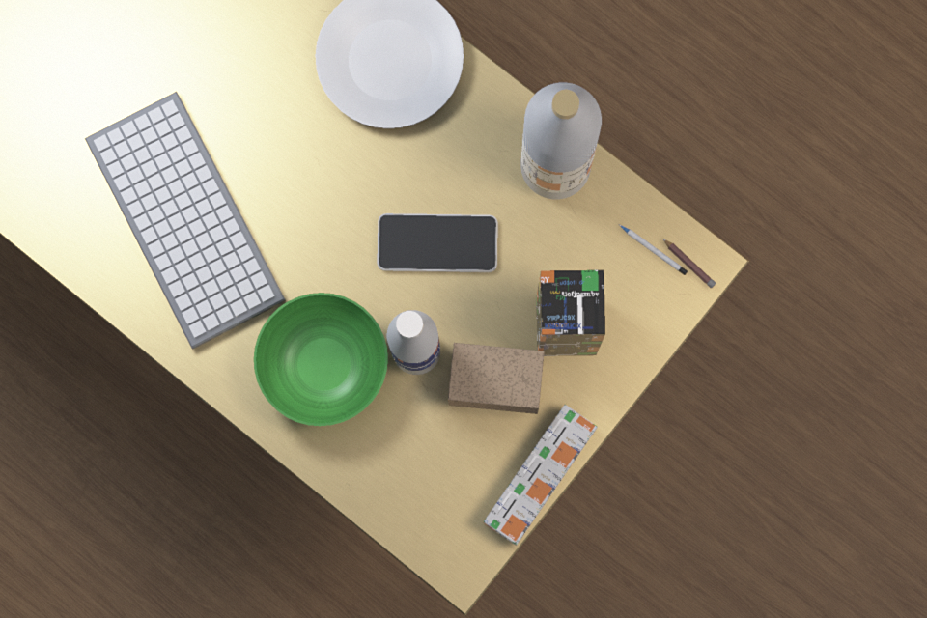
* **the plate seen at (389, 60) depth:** 2.5 metres
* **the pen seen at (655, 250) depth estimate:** 2.5 metres
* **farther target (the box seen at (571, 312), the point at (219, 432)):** the point at (219, 432)
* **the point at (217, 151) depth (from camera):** 2.5 metres
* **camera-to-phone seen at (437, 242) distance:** 2.5 metres
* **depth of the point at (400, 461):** 2.5 metres
